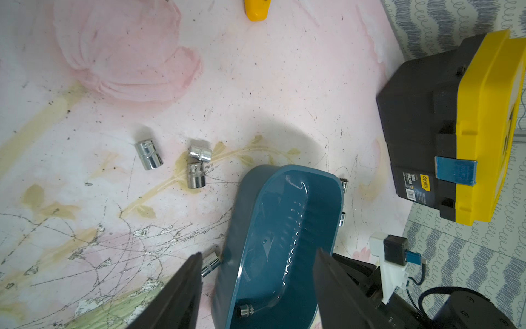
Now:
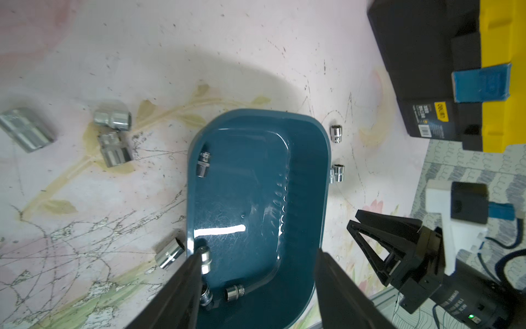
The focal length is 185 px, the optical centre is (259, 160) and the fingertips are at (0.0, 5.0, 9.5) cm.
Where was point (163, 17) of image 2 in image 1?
[245, 87]
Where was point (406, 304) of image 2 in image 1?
out of view
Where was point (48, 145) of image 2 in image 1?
[158, 166]
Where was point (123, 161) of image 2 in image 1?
[200, 186]
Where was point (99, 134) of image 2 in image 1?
[187, 162]
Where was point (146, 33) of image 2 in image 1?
[232, 96]
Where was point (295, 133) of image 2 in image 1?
[317, 183]
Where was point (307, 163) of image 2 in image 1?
[321, 208]
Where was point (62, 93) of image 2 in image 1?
[173, 130]
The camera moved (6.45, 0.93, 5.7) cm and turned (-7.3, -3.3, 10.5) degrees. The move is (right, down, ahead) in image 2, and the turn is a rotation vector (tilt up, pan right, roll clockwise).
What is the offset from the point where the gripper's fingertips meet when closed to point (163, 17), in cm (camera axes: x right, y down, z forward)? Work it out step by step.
In image 1: (245, 87)
Lens distortion: small
Corrected for the turn = (245, 87) rotated by (7.3, 3.3, -10.5) degrees = (239, 62)
Disparity in x = 239 - 163 = 76 px
Pixels from centre = 239 - 259 = -20 px
Depth = (focal length * move right - pixels from centre * move ahead) / disparity = (185 * 6.45 - (-20) * 5.7) / 76 = (1193.25 - (-114)) / 76 = 1307.25 / 76 = 17.2 cm
Right of the camera: about -8.9 cm
Down from the camera: about -12.5 cm
From the fingertips = (right, down, depth) - fingertips = (-8.9, -12.5, 17.2) - (0.0, 5.0, 9.5) = (-8.9, -17.5, 7.7) cm
Would the fingertips close on that exact spot? no
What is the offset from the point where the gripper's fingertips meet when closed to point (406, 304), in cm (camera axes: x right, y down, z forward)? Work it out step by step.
In image 1: out of view, so can't triangulate
Estimated depth: about 22.2 cm
Right of the camera: about 17.7 cm
Down from the camera: about 16.3 cm
From the fingertips = (right, down, depth) - fingertips = (17.7, 16.3, 22.2) - (0.0, 5.0, 9.5) = (17.7, 11.3, 12.7) cm
Would the fingertips close on that exact spot? no
